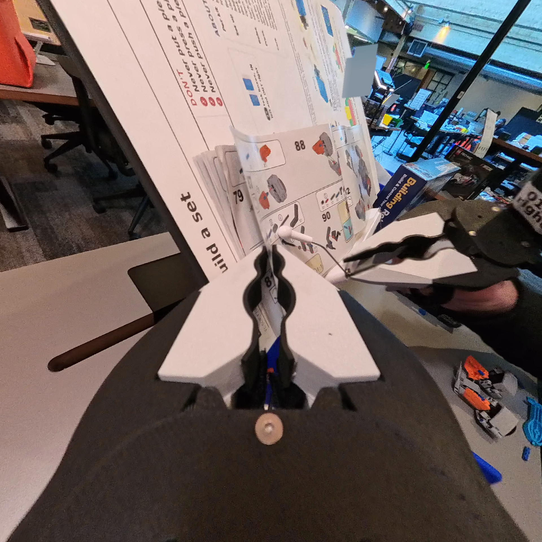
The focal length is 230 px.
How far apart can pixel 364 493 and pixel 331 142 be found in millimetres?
271

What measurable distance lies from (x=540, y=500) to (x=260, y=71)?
59.4 centimetres

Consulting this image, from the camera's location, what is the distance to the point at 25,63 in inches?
35.39

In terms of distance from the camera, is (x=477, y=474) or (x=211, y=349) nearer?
(x=477, y=474)

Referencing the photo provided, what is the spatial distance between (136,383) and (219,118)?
144 mm

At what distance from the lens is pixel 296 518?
0.125ft

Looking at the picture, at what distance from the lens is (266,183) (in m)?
0.162

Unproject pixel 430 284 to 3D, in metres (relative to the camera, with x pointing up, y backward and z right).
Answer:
(-0.012, -0.194, 0.137)

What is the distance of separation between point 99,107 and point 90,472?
0.124 metres

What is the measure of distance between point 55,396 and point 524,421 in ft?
2.203

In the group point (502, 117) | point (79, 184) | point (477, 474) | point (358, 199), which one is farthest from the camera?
point (502, 117)

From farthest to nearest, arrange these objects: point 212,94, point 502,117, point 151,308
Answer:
point 502,117 → point 151,308 → point 212,94

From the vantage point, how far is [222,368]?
66 millimetres

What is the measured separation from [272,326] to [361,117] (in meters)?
0.389

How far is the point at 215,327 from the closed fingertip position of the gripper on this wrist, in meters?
0.083

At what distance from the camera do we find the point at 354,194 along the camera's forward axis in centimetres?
28.3

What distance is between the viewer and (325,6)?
0.915 feet

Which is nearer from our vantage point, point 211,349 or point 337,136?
point 211,349

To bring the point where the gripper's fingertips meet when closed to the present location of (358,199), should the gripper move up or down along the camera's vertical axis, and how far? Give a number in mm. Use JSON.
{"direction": "up", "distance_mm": 76}

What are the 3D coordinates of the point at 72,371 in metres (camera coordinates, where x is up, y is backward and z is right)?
(-0.113, -0.254, -0.222)

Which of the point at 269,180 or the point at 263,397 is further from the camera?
the point at 263,397

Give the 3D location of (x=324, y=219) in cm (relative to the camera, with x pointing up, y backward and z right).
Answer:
(5.0, -22.1, 5.2)

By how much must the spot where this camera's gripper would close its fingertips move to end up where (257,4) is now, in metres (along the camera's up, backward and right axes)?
(0.199, -0.032, -0.011)

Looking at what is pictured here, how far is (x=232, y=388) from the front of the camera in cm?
7.1

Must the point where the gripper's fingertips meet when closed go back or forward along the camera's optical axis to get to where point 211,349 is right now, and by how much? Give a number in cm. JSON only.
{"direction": "back", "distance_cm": 8.1}

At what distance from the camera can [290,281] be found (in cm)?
10.0

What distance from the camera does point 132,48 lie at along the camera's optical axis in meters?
0.102
